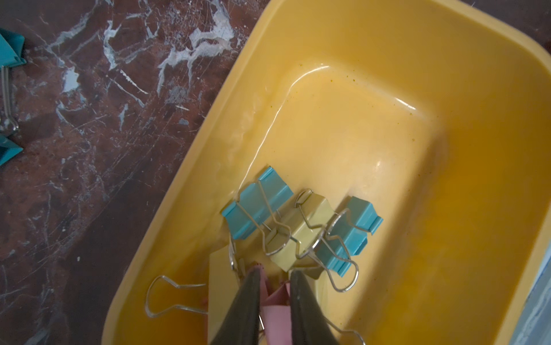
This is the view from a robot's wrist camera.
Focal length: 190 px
From the end effector's own viewpoint, up or down to point at the storage box at column 372, row 98?
up
Is the gripper going to be short of the storage box at column 372, row 98 even after moving 0.04 metres in the direction it points?
yes
How much do the fingers need to go left or right to get in line with the storage box at column 372, row 98? Roughly is fine.
0.08 metres to the right
